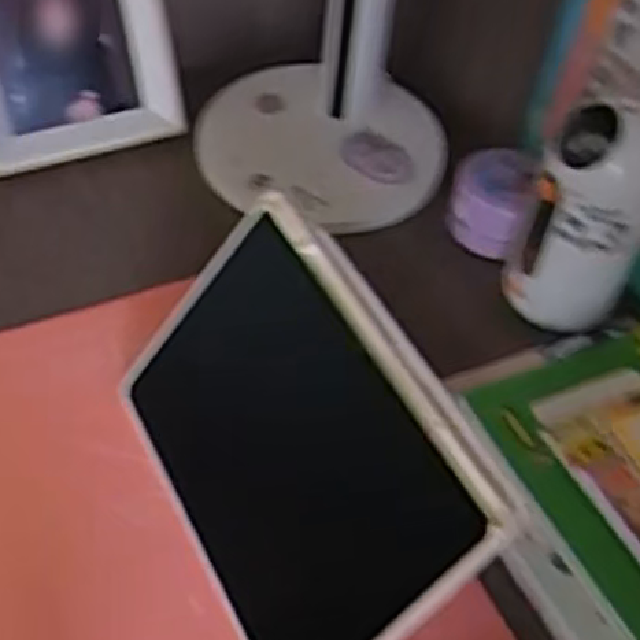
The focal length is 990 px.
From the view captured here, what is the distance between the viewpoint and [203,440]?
70.5cm

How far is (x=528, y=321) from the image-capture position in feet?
2.467

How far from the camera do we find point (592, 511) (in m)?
0.619

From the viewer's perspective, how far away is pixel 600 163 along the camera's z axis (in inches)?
25.41

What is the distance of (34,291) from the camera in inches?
43.39

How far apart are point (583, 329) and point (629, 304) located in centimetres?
5.5

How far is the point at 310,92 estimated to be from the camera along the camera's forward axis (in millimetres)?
901

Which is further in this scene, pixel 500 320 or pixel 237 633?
pixel 500 320

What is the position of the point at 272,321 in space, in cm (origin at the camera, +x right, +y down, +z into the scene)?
(-3.2, 0.1, 65.7)

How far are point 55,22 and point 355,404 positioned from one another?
0.430 m

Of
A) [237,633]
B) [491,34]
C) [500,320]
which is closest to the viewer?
[237,633]

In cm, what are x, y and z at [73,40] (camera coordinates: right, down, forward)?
(-21.3, -24.1, 85.3)

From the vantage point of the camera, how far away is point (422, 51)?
866mm

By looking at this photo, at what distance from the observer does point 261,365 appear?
675 millimetres

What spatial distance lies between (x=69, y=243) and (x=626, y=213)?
1.911 feet

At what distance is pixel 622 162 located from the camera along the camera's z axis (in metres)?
0.643

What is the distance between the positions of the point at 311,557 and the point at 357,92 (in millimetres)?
420

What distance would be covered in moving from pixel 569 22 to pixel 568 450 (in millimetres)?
318

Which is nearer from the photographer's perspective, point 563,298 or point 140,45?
point 563,298

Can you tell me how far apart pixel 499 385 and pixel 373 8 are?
335mm

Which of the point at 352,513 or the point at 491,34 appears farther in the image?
the point at 491,34

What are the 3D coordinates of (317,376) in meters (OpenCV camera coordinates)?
(-0.002, 0.038, 0.673)

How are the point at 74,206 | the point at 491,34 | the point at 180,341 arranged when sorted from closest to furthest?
1. the point at 180,341
2. the point at 491,34
3. the point at 74,206
